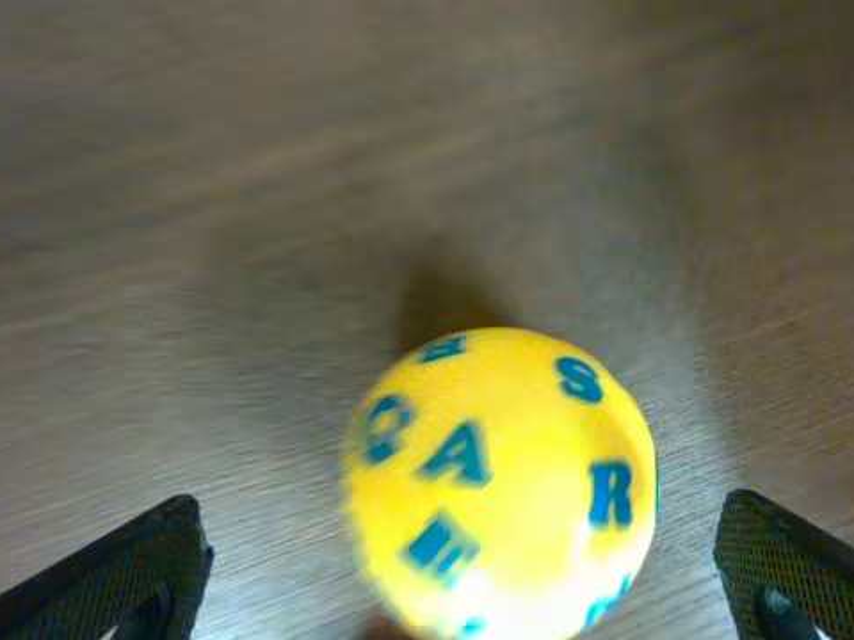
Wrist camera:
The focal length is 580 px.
Prompt: In the wrist view, how should the gripper be shifted to sit in line with the yellow ball in cm?
Response: The move is 0.7 centimeters right and 0.5 centimeters up.

Prompt: How much approach distance remains between the fingertips and the yellow ball in cm?
Response: Roughly 0.5 centimeters ahead of the tips.

